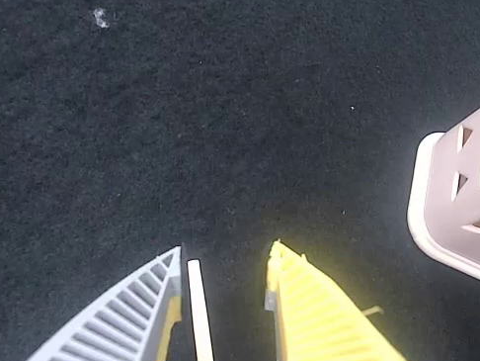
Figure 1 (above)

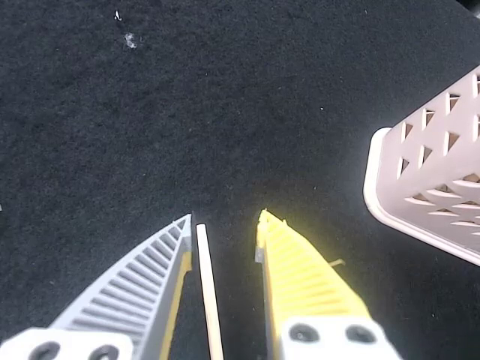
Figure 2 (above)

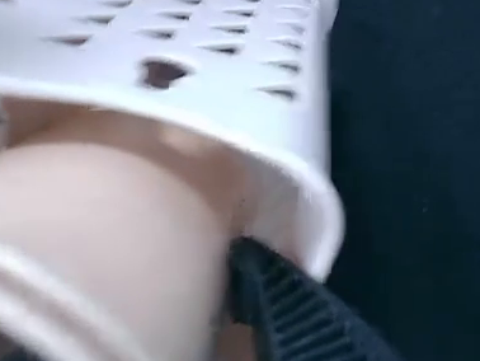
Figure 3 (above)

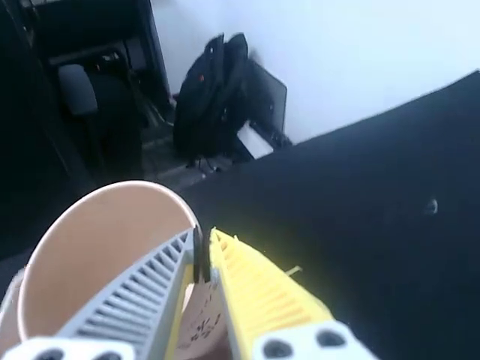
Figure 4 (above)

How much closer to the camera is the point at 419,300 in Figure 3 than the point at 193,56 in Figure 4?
160.8 cm
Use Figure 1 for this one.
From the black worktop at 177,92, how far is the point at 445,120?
15.2 cm
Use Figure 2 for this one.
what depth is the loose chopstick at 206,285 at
17.1 cm
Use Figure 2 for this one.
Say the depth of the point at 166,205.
18.4 cm
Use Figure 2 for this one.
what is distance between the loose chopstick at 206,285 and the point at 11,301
8.7 cm
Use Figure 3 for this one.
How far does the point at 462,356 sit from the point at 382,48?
13.8 cm
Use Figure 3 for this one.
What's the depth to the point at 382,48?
27.0 cm
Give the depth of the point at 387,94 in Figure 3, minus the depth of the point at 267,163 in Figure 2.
5.3 cm
